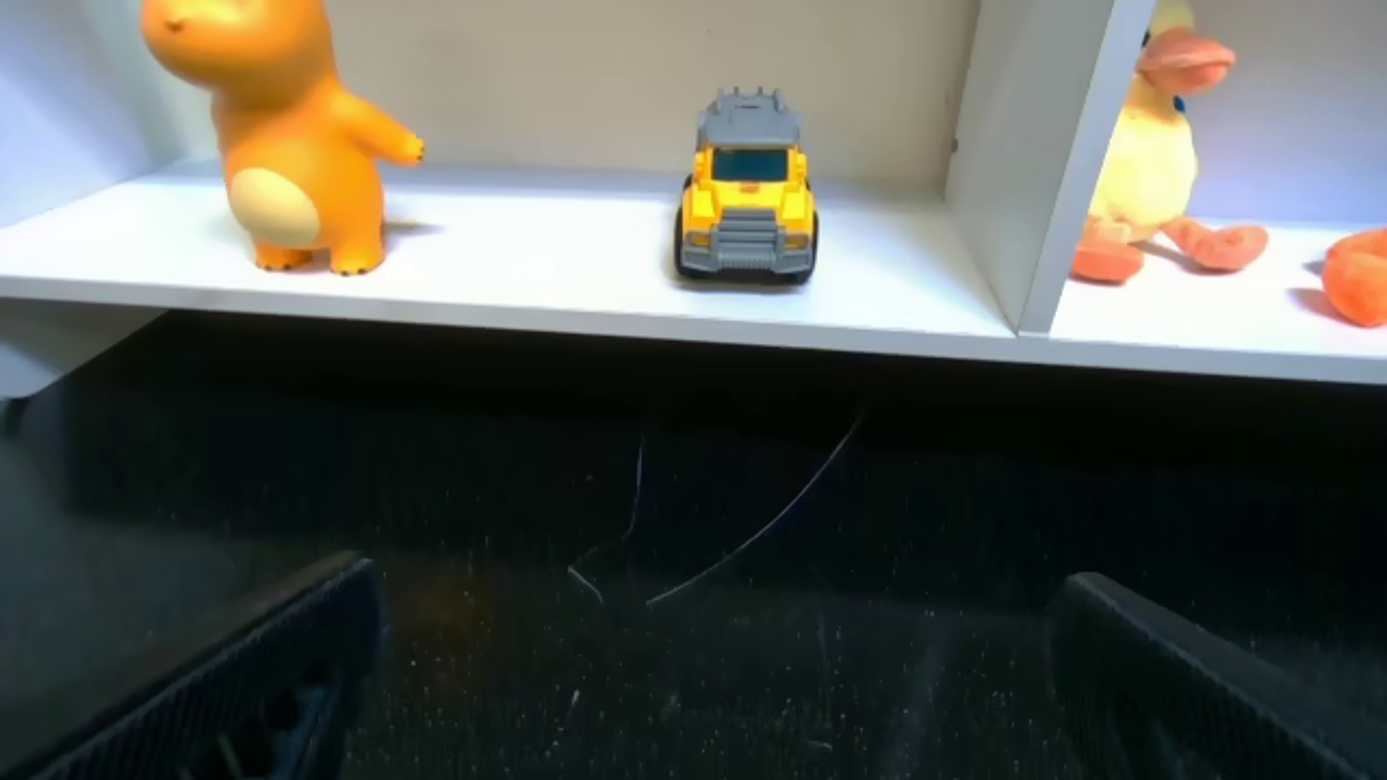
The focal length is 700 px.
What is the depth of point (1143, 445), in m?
0.367
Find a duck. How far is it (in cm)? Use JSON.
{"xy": [1162, 141], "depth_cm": 31.9}
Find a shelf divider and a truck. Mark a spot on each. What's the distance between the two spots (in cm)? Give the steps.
Shelf divider: at (1050, 150), depth ≈ 26.2 cm
Truck: at (746, 193), depth ≈ 29.0 cm
Difference across the image ≈ 11.2 cm
Depth difference = 29.0 − 26.2 = 2.8 cm
Straight-line distance = √(difference across the image² + depth difference²) = √(11.2² + 2.8²) = 11.5 cm
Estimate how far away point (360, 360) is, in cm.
44.4
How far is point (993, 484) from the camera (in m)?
0.344
